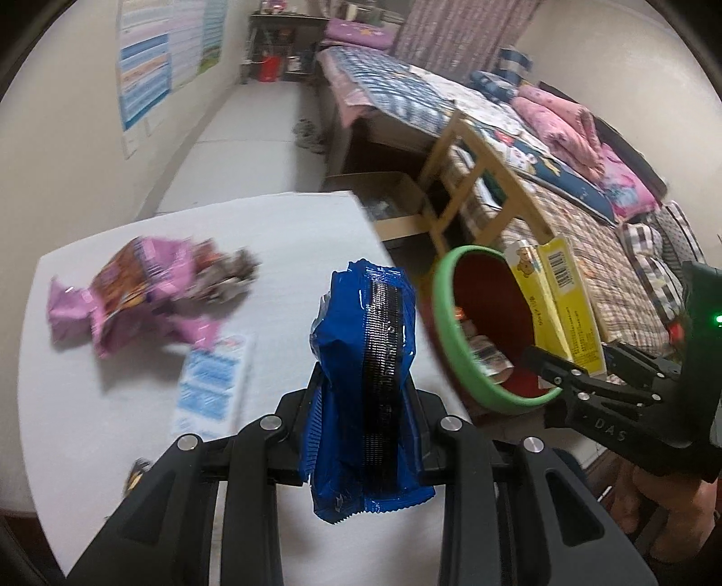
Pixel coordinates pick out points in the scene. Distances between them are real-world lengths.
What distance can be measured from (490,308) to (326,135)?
1.189 m

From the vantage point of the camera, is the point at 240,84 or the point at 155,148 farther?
the point at 240,84

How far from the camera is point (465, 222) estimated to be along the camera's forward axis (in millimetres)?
662

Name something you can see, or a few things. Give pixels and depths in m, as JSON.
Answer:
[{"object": "table", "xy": [289, 235], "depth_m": 0.333}, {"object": "blue wrapper", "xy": [368, 361], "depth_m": 0.096}]

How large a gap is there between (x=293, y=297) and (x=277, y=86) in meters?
2.513

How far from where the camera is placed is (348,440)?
0.298ft

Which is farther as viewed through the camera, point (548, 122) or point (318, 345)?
point (548, 122)

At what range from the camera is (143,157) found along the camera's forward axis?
653 mm

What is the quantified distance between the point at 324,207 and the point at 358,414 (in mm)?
337

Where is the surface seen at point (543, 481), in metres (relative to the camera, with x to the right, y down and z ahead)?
(0.045, 0.044, 0.047)

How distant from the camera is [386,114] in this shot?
2.142ft

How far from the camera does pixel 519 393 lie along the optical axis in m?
0.387

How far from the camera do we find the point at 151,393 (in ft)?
0.643

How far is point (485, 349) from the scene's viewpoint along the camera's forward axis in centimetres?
46.6

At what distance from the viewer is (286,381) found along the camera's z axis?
24.4cm

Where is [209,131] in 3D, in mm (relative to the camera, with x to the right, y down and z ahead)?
(-872, -990, 1184)

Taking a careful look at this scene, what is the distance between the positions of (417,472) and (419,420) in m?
0.018

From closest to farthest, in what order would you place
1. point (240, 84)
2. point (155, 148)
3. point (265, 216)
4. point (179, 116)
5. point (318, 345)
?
point (318, 345)
point (265, 216)
point (155, 148)
point (179, 116)
point (240, 84)
